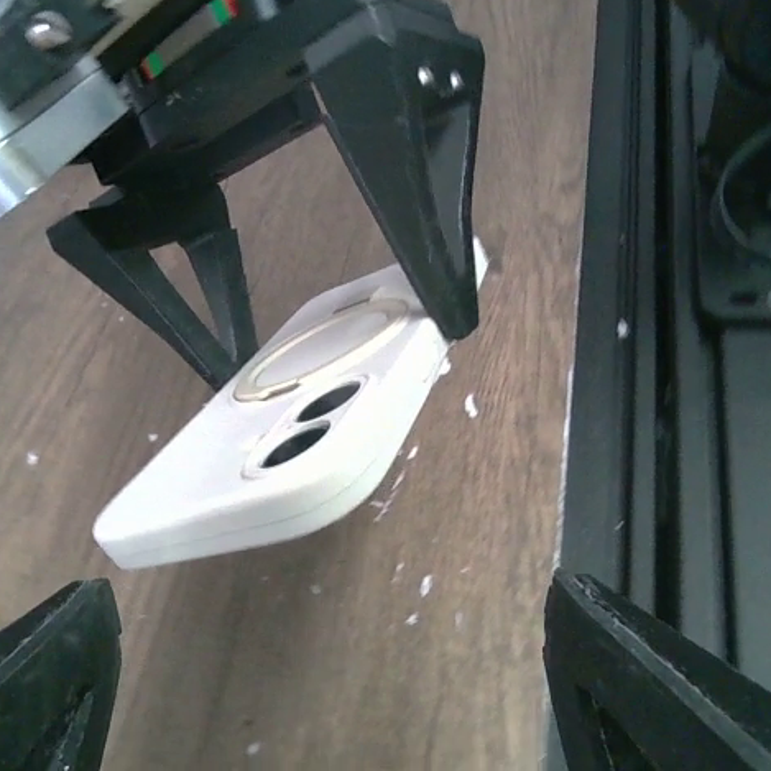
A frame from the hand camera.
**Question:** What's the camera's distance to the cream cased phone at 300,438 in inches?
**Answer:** approx. 5 in

